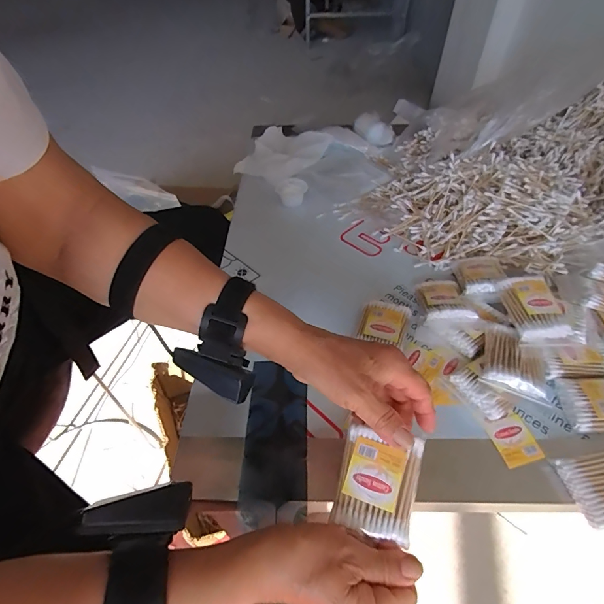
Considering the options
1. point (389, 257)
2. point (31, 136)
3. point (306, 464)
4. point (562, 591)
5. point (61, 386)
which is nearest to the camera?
point (31, 136)

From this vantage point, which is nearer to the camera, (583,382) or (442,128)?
(583,382)

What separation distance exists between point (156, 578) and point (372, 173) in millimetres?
634

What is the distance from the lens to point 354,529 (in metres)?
0.273

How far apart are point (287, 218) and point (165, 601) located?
19.92 inches

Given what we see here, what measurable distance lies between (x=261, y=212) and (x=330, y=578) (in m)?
0.517

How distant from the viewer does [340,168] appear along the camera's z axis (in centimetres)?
69.0

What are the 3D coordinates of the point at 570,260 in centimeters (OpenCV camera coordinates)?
(35.0, -5.4, 48.6)

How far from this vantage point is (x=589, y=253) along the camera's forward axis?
1.595 feet

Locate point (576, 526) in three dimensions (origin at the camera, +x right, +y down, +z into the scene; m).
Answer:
(0.509, 0.417, 0.692)

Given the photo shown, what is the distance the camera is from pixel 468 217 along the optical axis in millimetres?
525

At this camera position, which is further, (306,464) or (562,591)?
(562,591)

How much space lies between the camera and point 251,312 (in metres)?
0.296

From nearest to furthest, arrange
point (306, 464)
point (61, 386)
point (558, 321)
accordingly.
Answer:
point (306, 464)
point (558, 321)
point (61, 386)

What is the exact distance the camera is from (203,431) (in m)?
0.366

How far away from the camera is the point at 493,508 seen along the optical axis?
12.94 inches

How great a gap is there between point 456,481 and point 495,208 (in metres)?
0.352

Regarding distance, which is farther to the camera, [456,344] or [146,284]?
[456,344]

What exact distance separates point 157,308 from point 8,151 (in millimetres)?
137

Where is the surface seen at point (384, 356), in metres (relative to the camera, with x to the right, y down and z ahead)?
(0.063, 0.042, 0.288)

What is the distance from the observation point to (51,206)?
0.254 metres

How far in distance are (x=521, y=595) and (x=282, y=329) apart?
2.347 feet

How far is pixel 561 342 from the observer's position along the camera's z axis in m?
0.389
